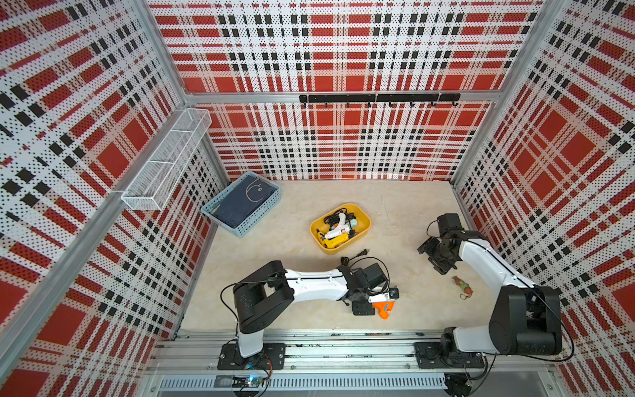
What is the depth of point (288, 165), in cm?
122.5
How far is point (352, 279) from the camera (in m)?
0.63
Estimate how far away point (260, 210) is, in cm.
105.5
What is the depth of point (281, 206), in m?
1.15
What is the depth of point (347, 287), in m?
0.59
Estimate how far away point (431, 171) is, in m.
1.24
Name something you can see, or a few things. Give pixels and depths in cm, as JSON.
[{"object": "dark blue folded cloth", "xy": [251, 191], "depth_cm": 109.3}]
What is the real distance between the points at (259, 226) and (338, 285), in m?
0.61
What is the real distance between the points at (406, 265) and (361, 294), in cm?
37.9
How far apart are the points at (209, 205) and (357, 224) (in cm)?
64.5
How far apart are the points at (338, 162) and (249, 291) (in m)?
0.86
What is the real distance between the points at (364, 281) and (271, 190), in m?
0.61
